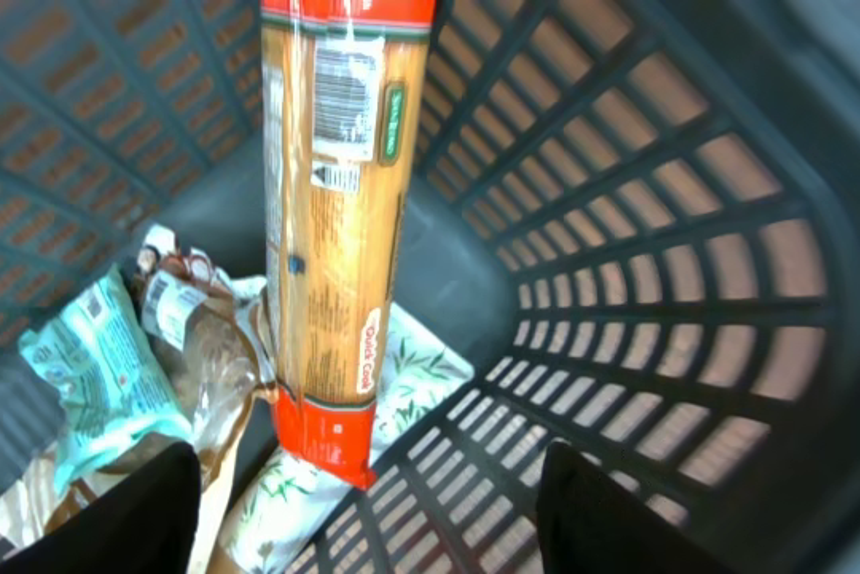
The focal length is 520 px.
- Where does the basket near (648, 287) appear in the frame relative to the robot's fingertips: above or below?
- In the frame, the basket near (648, 287) is above the robot's fingertips.
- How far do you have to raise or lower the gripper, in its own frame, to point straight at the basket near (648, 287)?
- Move the gripper 30 mm down.
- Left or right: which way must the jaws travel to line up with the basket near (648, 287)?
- Right!
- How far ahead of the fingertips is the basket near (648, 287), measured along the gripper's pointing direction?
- Roughly 139 mm ahead of the tips.
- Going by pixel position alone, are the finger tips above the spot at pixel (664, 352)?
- No.
